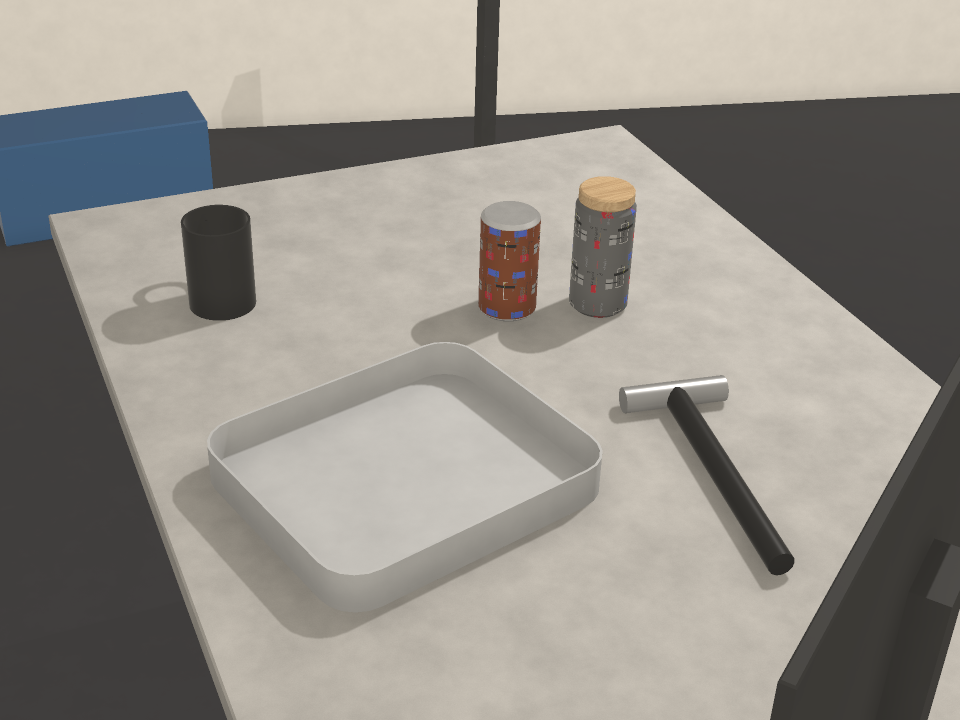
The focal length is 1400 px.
1. Which is more close to camera, the hammer at (713,456) or pixel (468,215)? Tell me briefly.
The hammer at (713,456) sits closer.
2. distance from camera to the mug at (219,262)? Tell me briefly.
The mug at (219,262) sits about 5.0 feet away.
3. For this image, determine the depth of the jar at (602,246). Tell me briefly.
Its depth is about 5.0 feet.
4. How far back from the lens is pixel (523,360)? Tell me briefly.
That's 4.9 feet.
5. What's the depth to the can at (509,260)? Tell me briefly.
The camera is 5.0 feet from the can at (509,260).
6. please estimate depth for pixel (184,711)
Tell me briefly.
6.7 feet.
